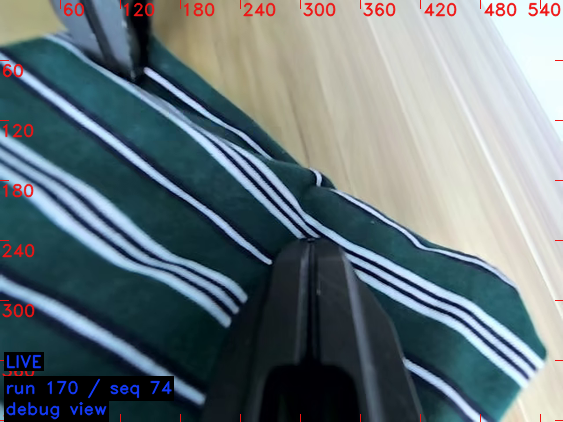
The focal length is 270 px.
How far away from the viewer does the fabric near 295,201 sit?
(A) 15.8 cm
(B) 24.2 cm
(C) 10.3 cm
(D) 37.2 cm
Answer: C
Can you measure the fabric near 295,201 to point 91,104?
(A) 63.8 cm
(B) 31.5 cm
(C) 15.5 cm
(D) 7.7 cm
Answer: D
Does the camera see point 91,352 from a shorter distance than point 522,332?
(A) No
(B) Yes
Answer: B
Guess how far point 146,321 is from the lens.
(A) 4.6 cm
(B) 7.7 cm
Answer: B
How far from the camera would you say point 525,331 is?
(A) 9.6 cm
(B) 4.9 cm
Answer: A
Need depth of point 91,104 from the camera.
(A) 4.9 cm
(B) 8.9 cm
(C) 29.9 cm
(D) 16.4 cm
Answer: B
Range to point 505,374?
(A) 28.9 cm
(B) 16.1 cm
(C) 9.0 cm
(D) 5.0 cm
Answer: C
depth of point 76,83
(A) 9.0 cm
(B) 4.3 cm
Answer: A
